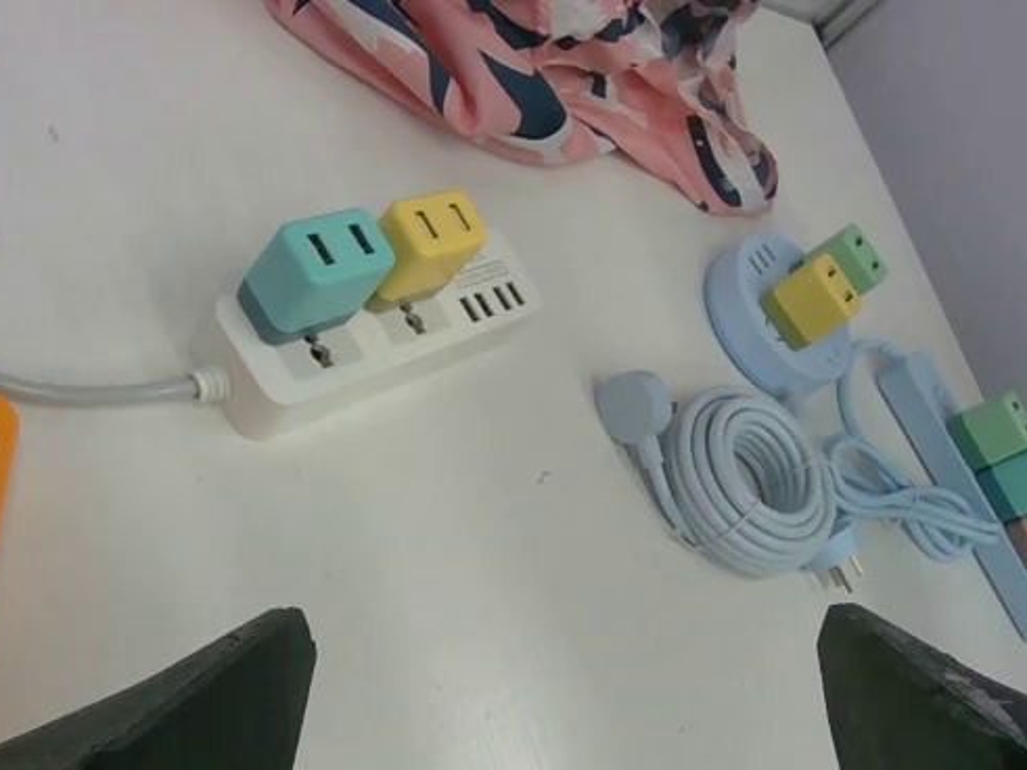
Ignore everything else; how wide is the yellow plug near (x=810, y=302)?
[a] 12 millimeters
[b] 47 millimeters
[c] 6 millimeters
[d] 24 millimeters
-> b
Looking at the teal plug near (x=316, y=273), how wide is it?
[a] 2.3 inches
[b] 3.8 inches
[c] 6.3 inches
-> a
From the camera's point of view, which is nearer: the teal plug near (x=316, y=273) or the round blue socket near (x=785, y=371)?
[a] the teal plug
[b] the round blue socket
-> a
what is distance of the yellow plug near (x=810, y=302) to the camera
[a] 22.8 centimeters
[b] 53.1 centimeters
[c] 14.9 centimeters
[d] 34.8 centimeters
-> b
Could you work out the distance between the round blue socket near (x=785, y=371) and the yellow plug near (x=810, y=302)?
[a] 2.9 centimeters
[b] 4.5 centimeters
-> b
